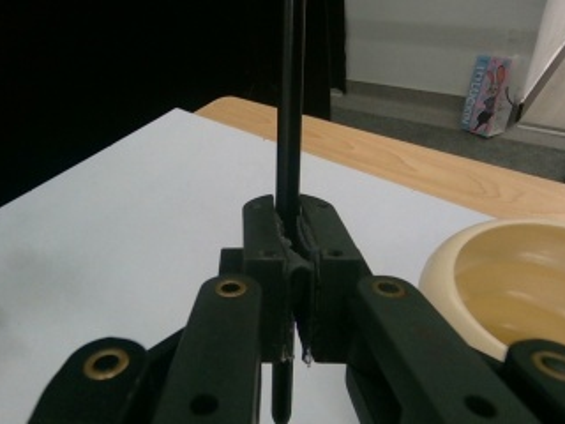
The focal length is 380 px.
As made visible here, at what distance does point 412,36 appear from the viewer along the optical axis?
5.420 feet

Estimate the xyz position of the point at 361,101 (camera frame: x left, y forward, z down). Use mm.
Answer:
(-380, 1911, -540)

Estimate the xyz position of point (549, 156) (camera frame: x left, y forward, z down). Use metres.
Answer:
(-0.929, 1.415, -0.195)

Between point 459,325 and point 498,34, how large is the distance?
1614 millimetres

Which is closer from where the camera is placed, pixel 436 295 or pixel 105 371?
pixel 105 371

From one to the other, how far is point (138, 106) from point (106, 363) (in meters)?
1.151

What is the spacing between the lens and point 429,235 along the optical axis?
1.090 ft

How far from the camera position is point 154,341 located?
28.6 centimetres

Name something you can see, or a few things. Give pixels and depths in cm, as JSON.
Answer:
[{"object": "bowl", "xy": [548, 285], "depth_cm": 21.9}]

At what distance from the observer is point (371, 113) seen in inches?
71.02

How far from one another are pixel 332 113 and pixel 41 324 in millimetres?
1729

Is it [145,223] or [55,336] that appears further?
[145,223]

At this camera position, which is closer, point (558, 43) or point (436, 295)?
point (436, 295)

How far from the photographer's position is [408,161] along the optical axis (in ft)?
1.477

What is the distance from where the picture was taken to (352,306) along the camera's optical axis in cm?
7.7

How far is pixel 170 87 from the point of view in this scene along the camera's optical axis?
1161 millimetres

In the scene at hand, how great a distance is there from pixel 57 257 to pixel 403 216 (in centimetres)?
33.9

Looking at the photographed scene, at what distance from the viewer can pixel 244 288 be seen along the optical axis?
7.3 cm
